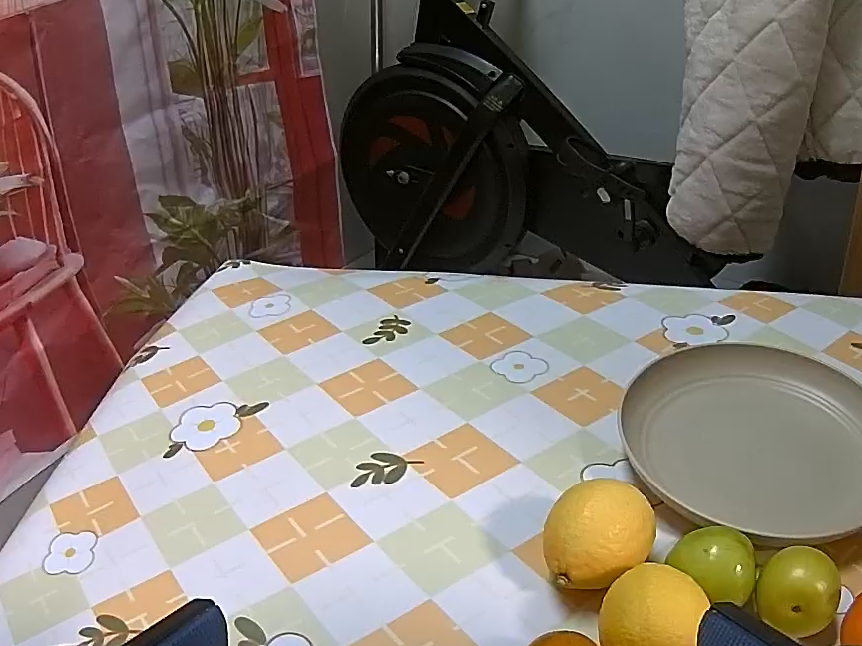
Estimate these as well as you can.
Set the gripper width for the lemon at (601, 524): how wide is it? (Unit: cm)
~5.8 cm
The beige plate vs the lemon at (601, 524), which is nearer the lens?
the lemon
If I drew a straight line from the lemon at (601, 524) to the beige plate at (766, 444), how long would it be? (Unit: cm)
~17.3 cm
